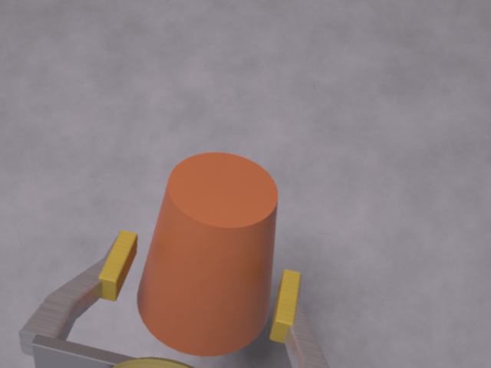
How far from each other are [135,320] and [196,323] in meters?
0.267

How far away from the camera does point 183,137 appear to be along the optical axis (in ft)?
2.148

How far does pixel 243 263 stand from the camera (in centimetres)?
30.2

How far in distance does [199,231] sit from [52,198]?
1.260 ft

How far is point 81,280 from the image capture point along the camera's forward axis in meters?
0.297

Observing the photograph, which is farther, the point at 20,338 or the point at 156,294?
the point at 156,294

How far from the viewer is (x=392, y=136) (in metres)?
0.645

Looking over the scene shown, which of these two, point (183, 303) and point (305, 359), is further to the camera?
point (183, 303)

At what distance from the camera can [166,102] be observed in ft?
2.215

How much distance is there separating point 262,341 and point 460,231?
0.728ft

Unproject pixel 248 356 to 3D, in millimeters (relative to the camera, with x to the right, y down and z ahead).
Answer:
(2, 157, 553)

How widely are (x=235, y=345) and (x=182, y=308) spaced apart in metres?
0.042

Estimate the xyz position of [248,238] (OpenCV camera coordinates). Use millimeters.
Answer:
(2, 27, 294)

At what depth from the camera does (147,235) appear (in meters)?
0.608

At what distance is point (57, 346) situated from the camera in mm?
265

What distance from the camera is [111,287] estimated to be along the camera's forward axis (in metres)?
0.302

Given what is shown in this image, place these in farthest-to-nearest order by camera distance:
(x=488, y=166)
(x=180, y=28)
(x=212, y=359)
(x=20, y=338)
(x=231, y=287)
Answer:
(x=180, y=28) → (x=488, y=166) → (x=212, y=359) → (x=231, y=287) → (x=20, y=338)
